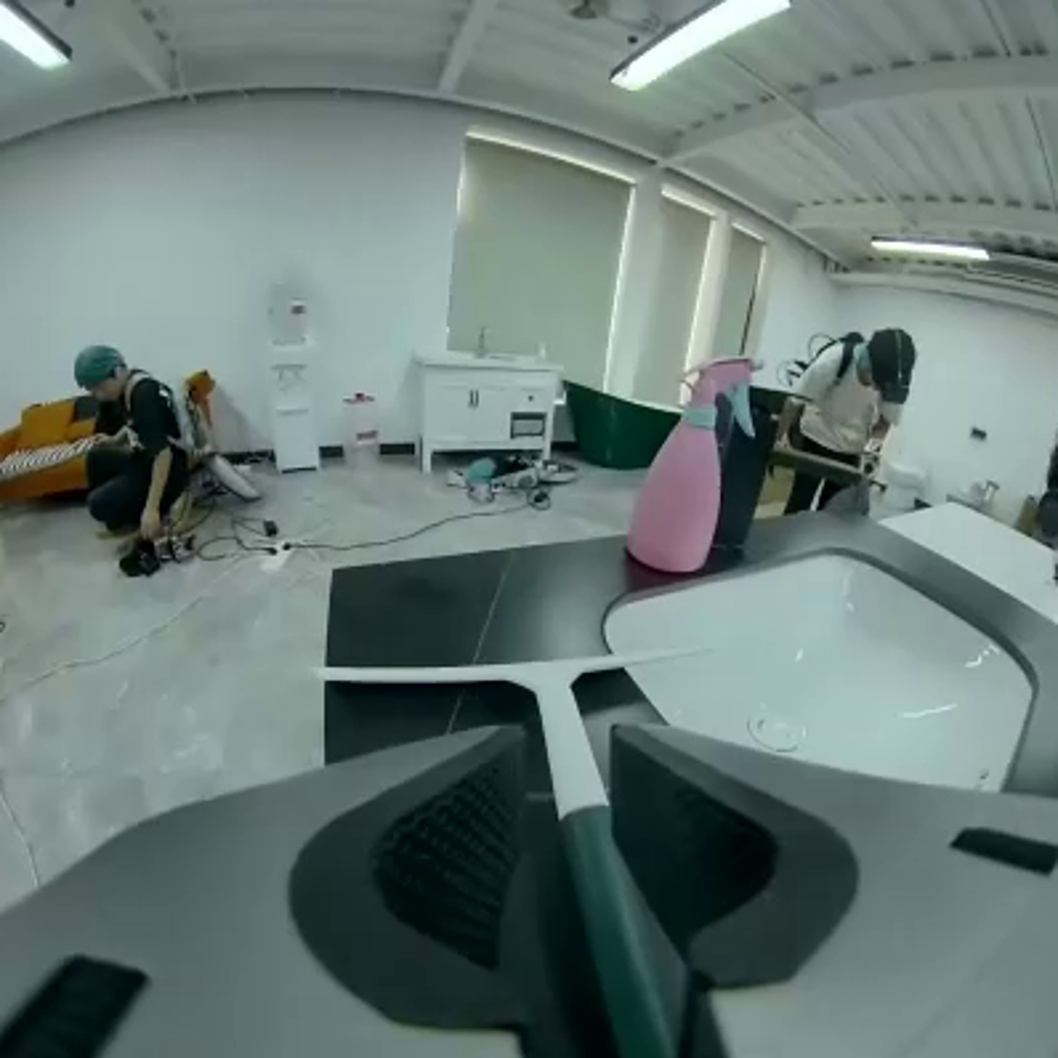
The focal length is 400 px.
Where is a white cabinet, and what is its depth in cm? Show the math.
Location: (479, 413)
Endpoints: (417, 412), (552, 408)
Size in pixels = √((552 - 417)² + (412 - 408)²) = 135 px
True size ≈ 99.0 cm
Depth = focal length × true size / size in pixels = 400 × 99.0 / 135 = 293.3 cm
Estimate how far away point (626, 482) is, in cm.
311.2
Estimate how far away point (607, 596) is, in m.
0.330
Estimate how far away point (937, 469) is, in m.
3.579
